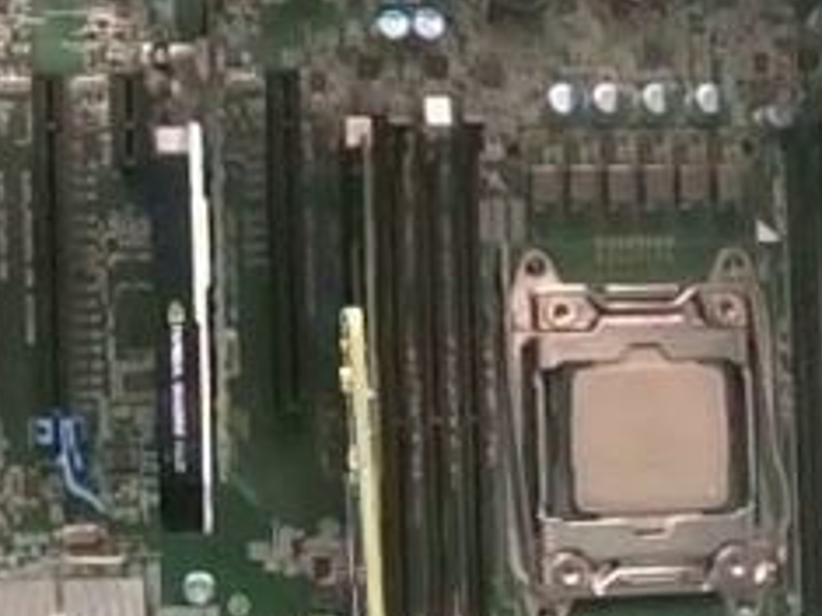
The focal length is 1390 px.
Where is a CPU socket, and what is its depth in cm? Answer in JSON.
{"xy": [648, 439], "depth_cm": 37.3}
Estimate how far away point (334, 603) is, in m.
0.370
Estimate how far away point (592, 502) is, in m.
0.371
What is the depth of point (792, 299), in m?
0.385
